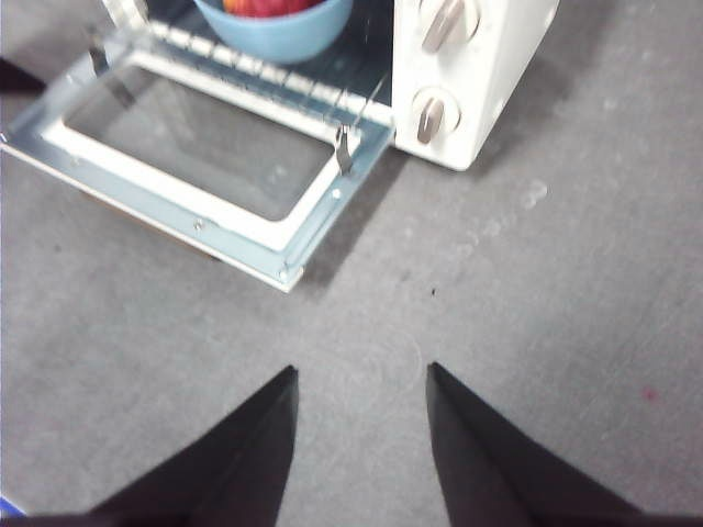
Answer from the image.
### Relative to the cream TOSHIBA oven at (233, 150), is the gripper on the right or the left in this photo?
Right

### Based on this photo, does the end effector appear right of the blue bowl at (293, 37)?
Yes

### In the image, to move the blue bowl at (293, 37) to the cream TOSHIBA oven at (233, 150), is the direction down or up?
Down

